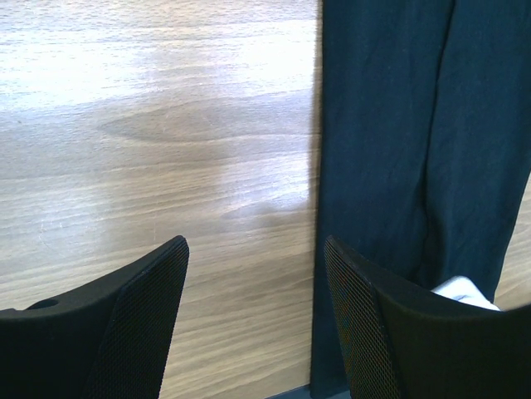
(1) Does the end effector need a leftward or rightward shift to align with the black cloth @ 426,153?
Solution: Right
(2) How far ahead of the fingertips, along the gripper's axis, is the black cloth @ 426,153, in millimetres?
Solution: About 126 millimetres
